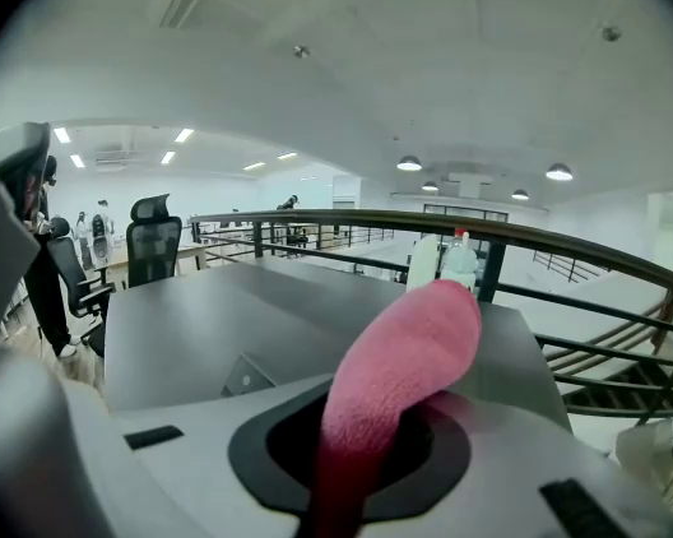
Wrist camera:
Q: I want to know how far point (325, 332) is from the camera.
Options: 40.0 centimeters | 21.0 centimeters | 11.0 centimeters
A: 40.0 centimeters
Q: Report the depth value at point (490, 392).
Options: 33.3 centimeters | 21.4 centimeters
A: 21.4 centimeters
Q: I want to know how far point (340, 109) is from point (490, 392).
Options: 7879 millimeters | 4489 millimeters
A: 4489 millimeters
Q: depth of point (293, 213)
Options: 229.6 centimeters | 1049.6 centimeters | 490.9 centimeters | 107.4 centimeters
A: 107.4 centimeters
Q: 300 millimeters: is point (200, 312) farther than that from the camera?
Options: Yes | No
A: Yes
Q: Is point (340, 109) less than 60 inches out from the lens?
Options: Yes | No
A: No
